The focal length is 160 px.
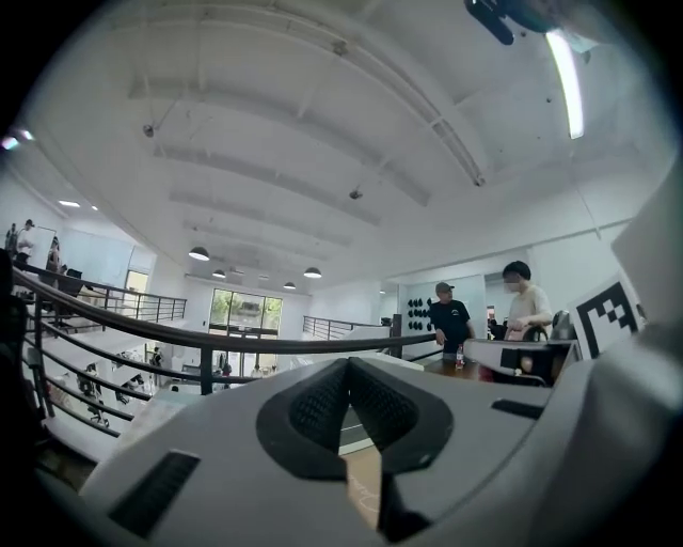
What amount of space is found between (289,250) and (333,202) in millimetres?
2680

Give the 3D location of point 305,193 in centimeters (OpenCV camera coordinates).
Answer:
(-80.3, -170.7, 308.6)

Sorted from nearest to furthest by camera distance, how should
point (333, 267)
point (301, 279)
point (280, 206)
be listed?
point (280, 206), point (333, 267), point (301, 279)

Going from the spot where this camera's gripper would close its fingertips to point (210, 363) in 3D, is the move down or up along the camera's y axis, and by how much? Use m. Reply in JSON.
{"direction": "down", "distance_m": 0.375}

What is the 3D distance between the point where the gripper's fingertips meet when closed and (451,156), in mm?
2764

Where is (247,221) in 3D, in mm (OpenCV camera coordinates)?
(-2810, -1574, 4119)

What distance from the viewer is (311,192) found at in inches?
123.42

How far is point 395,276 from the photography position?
357.5 cm

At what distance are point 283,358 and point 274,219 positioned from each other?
5.304 metres

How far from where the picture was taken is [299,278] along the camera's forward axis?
697.9cm

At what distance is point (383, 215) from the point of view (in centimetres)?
385.4

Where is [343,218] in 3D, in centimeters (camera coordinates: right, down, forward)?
(-3.6, -151.2, 408.6)

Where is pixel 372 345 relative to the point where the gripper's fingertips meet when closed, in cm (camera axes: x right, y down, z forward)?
(21.0, 47.9, 105.9)

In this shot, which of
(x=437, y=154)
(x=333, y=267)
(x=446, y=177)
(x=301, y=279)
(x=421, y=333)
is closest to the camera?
(x=437, y=154)

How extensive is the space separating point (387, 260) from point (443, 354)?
2.457 m

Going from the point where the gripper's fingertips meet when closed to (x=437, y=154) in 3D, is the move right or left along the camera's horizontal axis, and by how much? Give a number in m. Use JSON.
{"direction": "right", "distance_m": 1.418}

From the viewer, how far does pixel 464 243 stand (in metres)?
2.252

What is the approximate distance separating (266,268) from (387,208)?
5328 mm

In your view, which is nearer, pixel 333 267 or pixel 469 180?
pixel 469 180

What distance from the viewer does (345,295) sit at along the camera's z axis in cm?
541.9

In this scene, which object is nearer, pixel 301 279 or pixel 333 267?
pixel 333 267

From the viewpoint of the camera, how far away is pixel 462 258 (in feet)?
7.405

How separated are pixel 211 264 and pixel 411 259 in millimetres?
7232

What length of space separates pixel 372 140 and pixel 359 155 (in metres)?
0.308

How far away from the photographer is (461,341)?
5.102 feet

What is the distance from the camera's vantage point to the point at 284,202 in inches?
138.75
